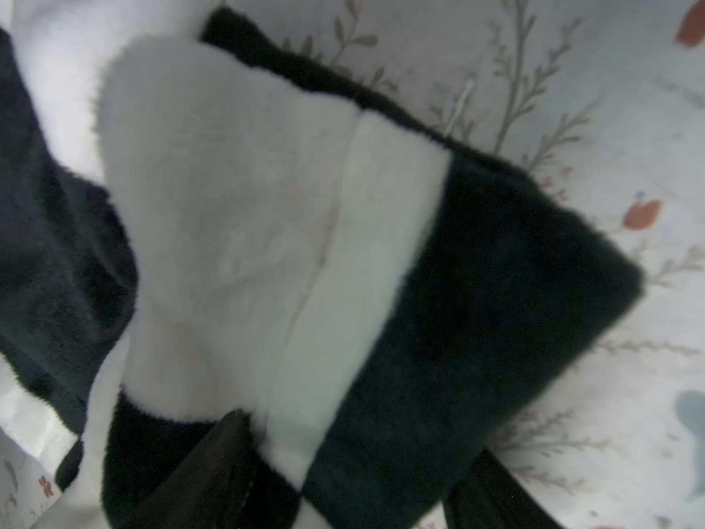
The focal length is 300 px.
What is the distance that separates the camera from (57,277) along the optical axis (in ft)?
0.440

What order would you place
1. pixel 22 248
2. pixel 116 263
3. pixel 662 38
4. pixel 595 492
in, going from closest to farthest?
pixel 662 38, pixel 595 492, pixel 116 263, pixel 22 248

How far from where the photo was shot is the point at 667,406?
8.0cm

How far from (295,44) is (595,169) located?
0.092 m

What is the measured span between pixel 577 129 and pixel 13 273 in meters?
0.236

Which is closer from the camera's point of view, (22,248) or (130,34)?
(130,34)

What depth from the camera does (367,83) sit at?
88 mm

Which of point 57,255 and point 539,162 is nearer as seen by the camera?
point 539,162

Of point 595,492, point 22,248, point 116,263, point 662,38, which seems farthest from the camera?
point 22,248

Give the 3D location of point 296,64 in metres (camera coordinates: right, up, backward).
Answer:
(-0.017, 0.057, -0.090)

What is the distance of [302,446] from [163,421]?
4.4 cm

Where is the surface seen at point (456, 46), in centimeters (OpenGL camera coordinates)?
(2.8, 5.5, -8.1)

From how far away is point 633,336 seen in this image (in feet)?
0.263

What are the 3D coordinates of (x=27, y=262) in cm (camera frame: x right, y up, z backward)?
(-15.8, 0.1, -14.1)

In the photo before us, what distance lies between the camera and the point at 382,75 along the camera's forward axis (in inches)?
3.42

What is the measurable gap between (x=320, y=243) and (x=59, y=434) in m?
0.209

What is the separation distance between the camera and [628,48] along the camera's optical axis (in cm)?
7.0

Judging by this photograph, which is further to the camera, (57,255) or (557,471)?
(57,255)

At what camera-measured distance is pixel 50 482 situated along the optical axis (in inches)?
8.74

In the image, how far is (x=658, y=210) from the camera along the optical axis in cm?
7.3

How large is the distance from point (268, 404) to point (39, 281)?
13.8cm

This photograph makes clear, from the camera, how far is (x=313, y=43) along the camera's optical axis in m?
0.091

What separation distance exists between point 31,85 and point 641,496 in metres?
0.204
